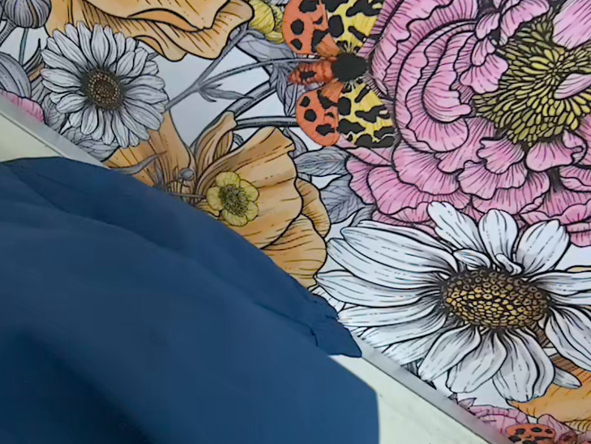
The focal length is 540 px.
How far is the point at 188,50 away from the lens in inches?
19.29

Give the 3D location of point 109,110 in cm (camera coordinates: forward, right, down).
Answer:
(53.5, -19.2, -10.6)

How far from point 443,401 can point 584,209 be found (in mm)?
295

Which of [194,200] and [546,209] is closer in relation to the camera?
[546,209]

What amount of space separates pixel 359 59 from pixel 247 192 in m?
0.172

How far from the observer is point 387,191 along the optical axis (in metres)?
0.555

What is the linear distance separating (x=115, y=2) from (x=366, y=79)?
22.9 cm

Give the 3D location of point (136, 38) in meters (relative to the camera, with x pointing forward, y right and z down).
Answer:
(0.487, -0.148, -0.156)

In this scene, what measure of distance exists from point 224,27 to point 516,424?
1.926 feet

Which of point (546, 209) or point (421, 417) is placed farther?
point (421, 417)

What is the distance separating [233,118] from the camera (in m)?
0.525

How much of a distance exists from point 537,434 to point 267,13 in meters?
0.601

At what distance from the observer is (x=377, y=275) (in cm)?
62.2

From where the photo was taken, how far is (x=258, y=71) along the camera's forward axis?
1.624ft

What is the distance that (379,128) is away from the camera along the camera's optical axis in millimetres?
517

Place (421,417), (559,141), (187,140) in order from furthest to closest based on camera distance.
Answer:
(421,417)
(187,140)
(559,141)

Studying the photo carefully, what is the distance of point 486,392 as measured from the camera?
0.712 metres

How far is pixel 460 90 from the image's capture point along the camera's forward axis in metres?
0.490

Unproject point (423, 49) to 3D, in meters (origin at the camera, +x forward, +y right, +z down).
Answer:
(0.472, 0.098, -0.130)

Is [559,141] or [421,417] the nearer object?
[559,141]

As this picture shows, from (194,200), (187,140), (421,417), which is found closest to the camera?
(187,140)

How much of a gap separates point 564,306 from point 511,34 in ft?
0.952

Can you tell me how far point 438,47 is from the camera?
47.0cm
